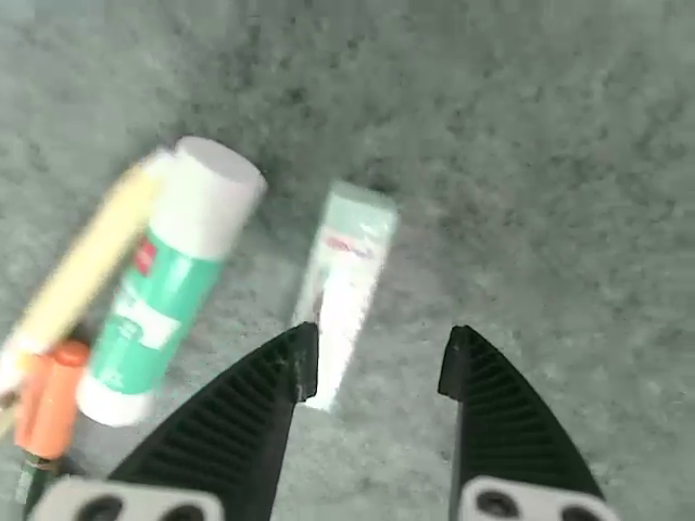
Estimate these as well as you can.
The range from the camera to the small white-and-green block near [344, 284] is 13.2 cm.
The camera sees point [119, 30] at a depth of 11.4 cm.
Measured from the camera, the farther of point [127, 482] and point [517, 220] is point [517, 220].
From where the picture was taken, point [512, 385] is about 10.5 cm away.
Measured in 3D, the distance from point [119, 30] to the small white-and-green block near [344, 284] is 8.1 cm.
Of the two, point [210, 359] and point [592, 495], the one nearest the camera is point [592, 495].
